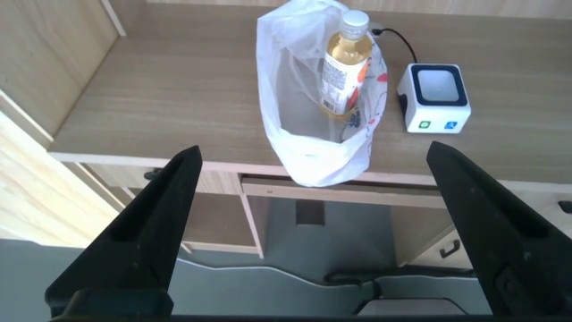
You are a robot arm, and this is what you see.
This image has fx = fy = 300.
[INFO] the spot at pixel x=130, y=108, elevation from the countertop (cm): 0.0
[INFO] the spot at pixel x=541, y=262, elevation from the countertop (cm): 34.1
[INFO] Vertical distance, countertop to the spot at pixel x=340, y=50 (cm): 13.6
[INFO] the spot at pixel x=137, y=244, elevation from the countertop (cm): 33.5
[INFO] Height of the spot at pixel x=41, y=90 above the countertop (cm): 6.1
